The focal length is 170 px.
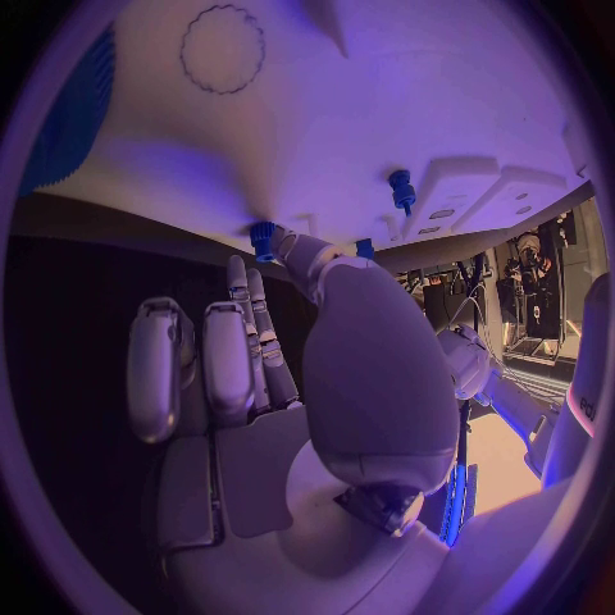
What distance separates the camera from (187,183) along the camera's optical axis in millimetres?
66

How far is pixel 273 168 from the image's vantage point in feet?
0.242

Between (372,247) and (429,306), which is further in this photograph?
(429,306)

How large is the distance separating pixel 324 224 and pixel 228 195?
0.278ft

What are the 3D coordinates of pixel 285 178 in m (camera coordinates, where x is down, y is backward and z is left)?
(-0.055, -0.082, 0.010)

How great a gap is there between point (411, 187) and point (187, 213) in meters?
0.139

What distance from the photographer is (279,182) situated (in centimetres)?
8.4

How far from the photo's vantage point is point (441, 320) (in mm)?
1141

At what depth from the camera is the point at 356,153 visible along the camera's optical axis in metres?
0.070

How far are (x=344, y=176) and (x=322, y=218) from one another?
0.046m

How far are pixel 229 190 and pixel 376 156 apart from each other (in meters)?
0.079

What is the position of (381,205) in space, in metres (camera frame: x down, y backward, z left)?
(-0.066, -0.121, -0.063)

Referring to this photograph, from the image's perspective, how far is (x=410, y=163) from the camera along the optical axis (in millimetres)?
75

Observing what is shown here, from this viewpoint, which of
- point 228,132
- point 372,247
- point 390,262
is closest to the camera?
point 228,132

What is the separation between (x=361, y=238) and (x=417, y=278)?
1321mm

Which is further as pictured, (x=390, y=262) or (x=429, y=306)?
(x=429, y=306)

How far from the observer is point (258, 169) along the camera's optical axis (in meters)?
0.072

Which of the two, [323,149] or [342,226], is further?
[342,226]

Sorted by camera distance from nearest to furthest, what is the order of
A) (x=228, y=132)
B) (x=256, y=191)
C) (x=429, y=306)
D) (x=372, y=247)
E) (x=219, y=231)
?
(x=228, y=132), (x=256, y=191), (x=219, y=231), (x=372, y=247), (x=429, y=306)

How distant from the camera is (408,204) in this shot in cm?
8.8

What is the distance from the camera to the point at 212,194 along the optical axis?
0.079 metres

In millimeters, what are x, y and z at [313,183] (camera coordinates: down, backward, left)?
(-57, -90, -6)
